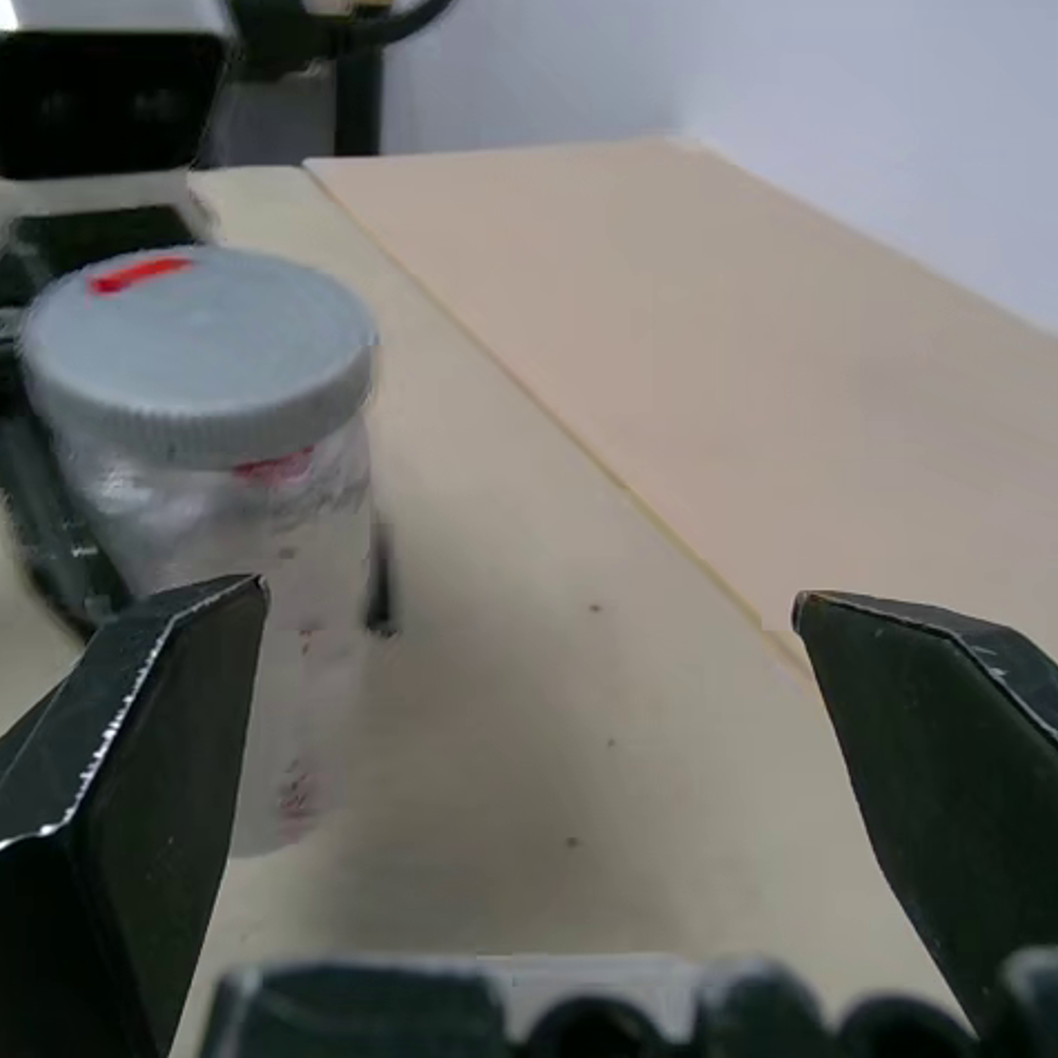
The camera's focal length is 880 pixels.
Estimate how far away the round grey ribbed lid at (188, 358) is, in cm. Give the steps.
Real size ≈ 5.0 cm
Endpoints: (23, 358), (370, 358)
Size in pixels = 370 − 23 = 347 px
Depth = focal length × real size ÷ size in pixels = 880 × 5.0 ÷ 347 = 12.7 cm
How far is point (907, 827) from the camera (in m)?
0.081
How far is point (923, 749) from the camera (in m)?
0.078
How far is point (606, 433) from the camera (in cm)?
45.2
